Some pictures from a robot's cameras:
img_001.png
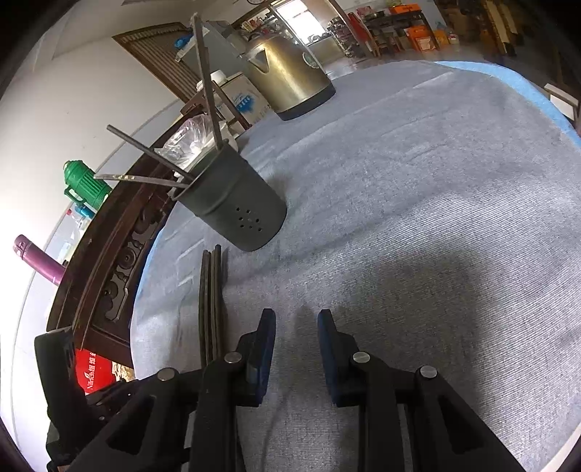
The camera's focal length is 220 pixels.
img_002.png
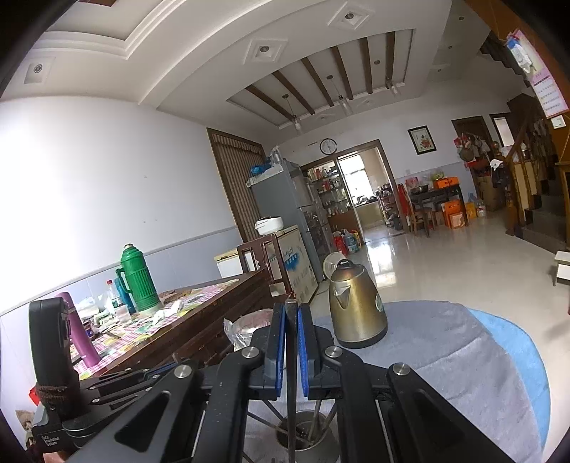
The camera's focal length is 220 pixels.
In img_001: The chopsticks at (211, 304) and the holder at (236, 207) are 106 millimeters apart.
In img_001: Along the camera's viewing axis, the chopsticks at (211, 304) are 224 millimeters out.
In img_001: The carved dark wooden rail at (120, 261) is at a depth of 468 millimeters.
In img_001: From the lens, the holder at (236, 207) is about 200 millimeters away.
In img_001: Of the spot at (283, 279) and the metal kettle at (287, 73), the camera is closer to the spot at (283, 279).
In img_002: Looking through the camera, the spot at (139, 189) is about 1560 millimeters away.
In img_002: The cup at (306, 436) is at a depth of 253 millimeters.
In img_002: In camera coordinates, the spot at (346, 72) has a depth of 2379 millimeters.
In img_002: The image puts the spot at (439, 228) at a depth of 3582 millimeters.
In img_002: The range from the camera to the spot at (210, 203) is 2415 millimeters.
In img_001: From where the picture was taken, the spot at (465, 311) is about 99 millimeters away.
